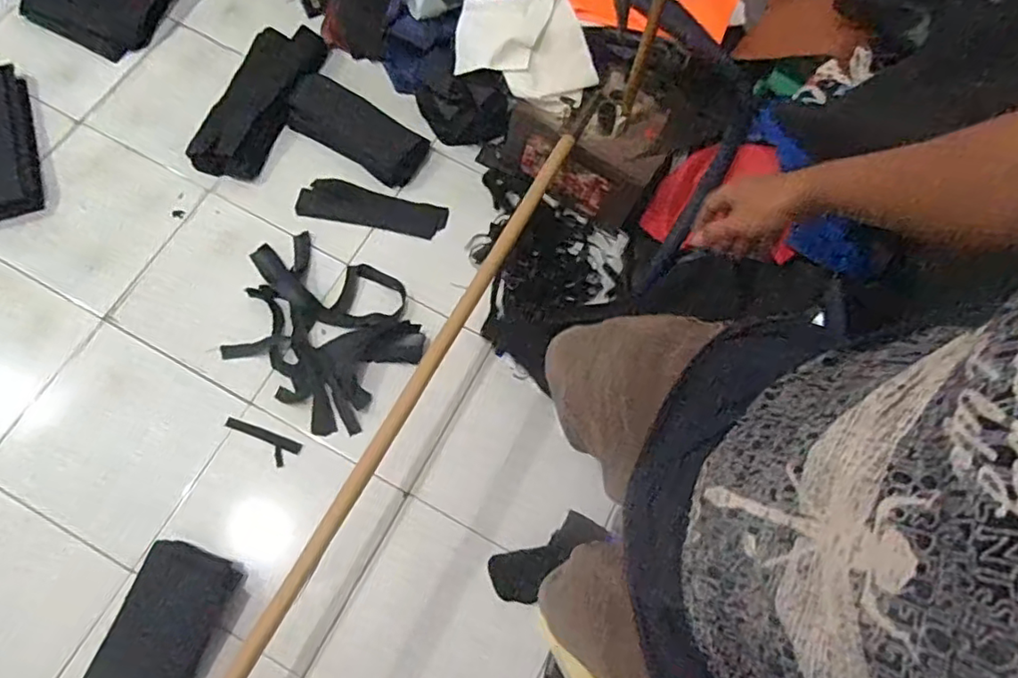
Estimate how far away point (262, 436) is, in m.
1.277
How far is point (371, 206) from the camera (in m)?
1.486
